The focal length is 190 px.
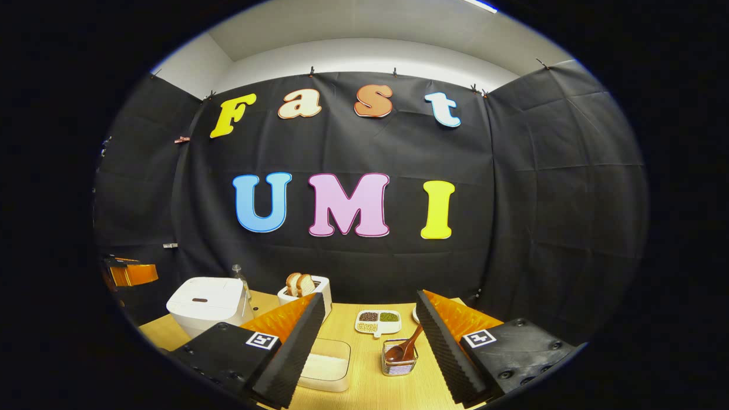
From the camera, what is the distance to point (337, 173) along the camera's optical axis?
82.1cm

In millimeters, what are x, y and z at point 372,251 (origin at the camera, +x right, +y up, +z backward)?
(36, -235, -816)

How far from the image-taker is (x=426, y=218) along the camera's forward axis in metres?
0.84

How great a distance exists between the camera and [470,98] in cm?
89.8

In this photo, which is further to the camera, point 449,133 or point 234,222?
point 449,133

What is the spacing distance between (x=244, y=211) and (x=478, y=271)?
1.28 meters

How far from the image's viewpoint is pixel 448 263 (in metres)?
0.84

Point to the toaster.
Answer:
(323,290)

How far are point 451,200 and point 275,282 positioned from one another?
3.199 ft

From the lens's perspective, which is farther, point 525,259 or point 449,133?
point 449,133

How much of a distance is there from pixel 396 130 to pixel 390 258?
0.69 meters

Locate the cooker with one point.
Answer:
(208, 303)

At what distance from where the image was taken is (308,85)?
2.716 ft

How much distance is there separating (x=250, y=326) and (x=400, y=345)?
419 mm

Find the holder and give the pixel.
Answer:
(399,359)

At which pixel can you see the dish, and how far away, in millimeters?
(378, 321), 547 millimeters

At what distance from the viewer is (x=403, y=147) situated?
0.84 metres

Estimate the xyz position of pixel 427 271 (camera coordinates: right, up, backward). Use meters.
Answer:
(0.303, -0.362, -0.827)

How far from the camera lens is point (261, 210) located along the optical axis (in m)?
0.80

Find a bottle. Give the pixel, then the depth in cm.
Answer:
[237,273], 60.0 cm

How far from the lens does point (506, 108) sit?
73.3 centimetres
